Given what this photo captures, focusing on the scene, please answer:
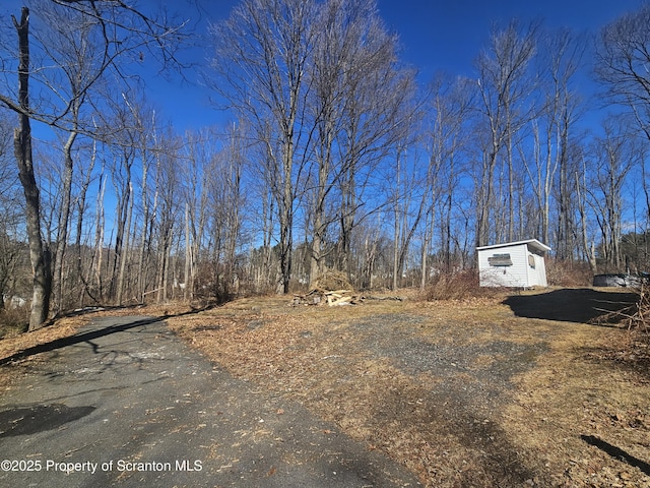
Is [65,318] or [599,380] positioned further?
[65,318]

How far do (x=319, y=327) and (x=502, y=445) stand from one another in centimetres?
559

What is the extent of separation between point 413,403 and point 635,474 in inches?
76.2

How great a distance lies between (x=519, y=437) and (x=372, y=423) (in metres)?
1.38

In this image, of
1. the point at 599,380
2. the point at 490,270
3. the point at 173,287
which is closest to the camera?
the point at 599,380

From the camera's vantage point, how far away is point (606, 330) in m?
6.36

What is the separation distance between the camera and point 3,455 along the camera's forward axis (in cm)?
290

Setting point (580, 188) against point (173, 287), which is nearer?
point (173, 287)

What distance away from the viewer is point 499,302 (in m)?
11.7

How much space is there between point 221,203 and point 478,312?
21.9 meters

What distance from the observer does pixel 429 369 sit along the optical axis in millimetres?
5035

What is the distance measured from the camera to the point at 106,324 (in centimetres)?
927

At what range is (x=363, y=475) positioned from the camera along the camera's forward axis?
2.62m

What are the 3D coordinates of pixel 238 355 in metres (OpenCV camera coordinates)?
(-1.67, 2.13, 6.29)

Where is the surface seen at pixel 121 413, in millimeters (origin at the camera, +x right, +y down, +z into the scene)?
(-2356, 1957, 3795)

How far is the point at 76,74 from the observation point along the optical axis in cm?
1089

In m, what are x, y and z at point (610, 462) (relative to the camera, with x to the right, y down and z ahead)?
(2.27, 1.73, 2.61)

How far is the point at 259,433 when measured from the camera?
3314mm

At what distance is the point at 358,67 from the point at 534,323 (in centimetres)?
1209

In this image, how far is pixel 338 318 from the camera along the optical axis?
9.30m

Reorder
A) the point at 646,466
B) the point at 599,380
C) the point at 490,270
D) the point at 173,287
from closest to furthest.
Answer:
the point at 646,466
the point at 599,380
the point at 490,270
the point at 173,287

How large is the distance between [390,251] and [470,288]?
32.3 metres

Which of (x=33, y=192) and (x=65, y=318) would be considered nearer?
(x=33, y=192)
